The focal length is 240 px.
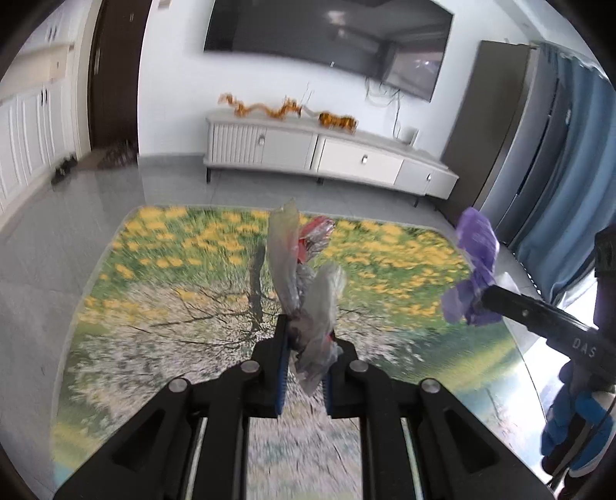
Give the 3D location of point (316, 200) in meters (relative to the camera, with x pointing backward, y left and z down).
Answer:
(-1.383, -0.070, -0.353)

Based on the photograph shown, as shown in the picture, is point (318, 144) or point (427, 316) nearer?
point (427, 316)

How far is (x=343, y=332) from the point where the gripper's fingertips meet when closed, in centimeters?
11.6

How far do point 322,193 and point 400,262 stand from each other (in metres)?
1.201

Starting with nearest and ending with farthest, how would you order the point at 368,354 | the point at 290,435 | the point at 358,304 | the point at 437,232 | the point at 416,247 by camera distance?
the point at 290,435
the point at 368,354
the point at 358,304
the point at 416,247
the point at 437,232

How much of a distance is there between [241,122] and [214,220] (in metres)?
1.019

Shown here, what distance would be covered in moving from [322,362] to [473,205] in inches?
74.31

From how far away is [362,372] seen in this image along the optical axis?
7.7 cm

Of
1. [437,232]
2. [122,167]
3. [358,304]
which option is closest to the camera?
[358,304]

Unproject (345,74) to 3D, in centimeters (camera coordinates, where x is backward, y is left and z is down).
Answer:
(-116.4, -26.2, -119.7)

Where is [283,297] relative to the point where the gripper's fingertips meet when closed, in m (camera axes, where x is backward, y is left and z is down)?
(0.009, 0.011, -0.015)

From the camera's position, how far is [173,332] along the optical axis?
0.189 m

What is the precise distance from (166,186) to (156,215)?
3.713ft

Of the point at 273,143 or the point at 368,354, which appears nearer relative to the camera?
the point at 368,354

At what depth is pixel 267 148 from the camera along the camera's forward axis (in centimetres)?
120.8

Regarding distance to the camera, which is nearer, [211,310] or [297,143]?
[211,310]

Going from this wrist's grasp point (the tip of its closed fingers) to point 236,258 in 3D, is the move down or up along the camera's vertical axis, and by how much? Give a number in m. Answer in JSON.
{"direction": "up", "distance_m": 0.036}

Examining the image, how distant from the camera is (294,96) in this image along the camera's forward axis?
1.241 metres

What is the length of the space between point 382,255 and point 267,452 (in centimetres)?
29.6

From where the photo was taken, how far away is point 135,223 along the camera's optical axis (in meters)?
0.282

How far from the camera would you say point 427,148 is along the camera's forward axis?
5.378ft

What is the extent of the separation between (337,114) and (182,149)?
1.086m

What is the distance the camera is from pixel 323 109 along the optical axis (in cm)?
133.8

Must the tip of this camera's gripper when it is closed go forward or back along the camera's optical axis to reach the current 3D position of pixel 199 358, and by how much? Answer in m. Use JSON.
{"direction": "forward", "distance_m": 0.048}

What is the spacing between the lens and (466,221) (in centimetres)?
14.7

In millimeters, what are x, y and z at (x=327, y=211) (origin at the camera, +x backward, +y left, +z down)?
(-1314, -129, -269)

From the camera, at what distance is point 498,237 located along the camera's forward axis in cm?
161.4
